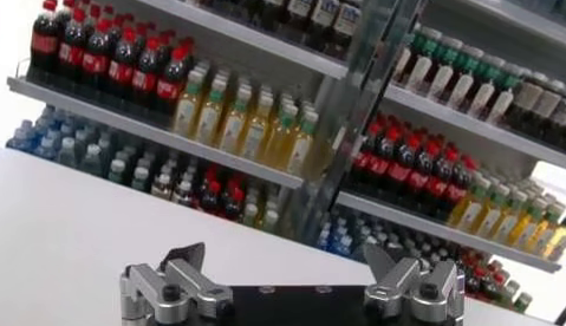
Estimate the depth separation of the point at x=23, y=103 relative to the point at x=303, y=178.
0.38 metres.
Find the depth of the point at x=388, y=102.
1.47 metres.
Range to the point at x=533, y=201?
1.35 metres.
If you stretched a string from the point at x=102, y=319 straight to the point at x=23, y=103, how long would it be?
1.55 metres.
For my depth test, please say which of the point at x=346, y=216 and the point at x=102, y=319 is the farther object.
The point at x=346, y=216.
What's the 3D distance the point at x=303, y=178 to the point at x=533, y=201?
0.81 metres.
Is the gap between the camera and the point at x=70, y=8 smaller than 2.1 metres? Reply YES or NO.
YES.
